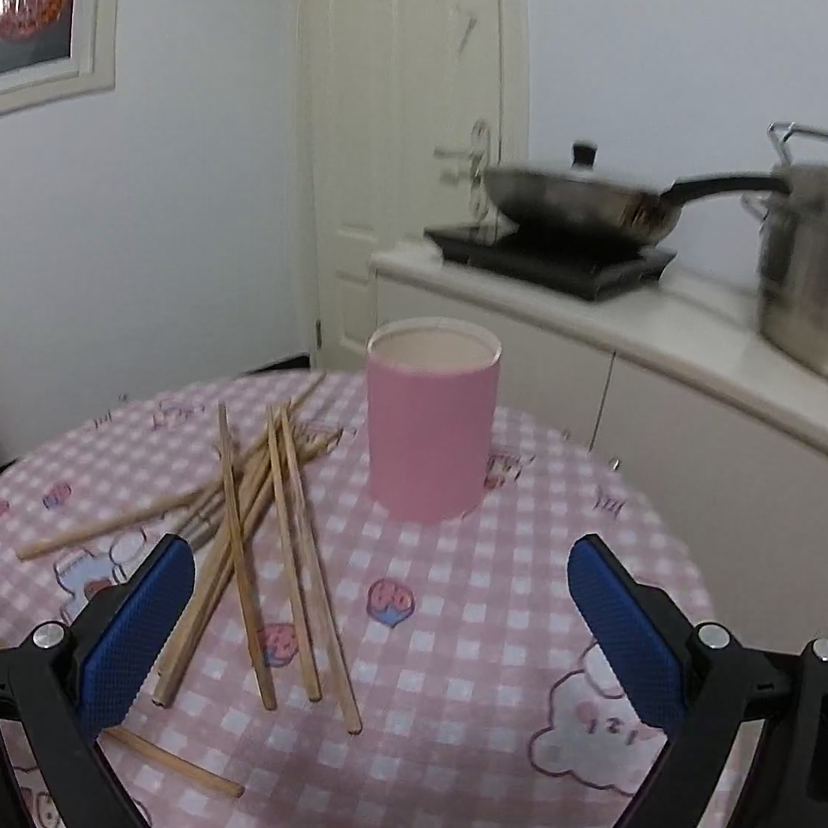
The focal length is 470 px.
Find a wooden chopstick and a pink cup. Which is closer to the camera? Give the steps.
Wooden chopstick: at (250, 602), depth ≈ 23.4 cm
Pink cup: at (420, 470), depth ≈ 27.6 cm
Compare the depths: 23.4 < 27.6
Answer: wooden chopstick
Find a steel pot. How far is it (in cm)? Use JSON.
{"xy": [583, 202], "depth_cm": 50.4}
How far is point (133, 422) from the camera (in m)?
0.41
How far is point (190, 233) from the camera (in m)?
1.45
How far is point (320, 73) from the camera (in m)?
1.29
